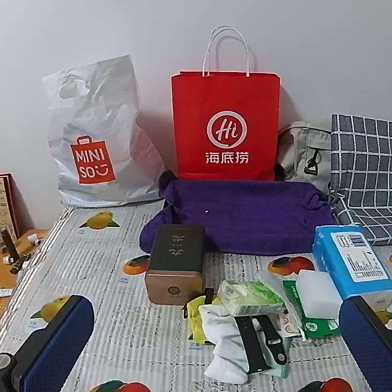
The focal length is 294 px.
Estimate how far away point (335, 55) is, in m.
0.637
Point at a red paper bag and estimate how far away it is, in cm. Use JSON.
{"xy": [225, 127], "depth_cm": 61.1}
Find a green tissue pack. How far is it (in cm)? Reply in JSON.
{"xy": [251, 296], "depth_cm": 36.3}
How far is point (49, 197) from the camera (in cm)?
81.1
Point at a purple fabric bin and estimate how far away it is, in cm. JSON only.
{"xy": [246, 215], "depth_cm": 61.7}
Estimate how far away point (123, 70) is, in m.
0.475
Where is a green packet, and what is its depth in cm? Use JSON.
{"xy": [311, 320], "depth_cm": 37.2}
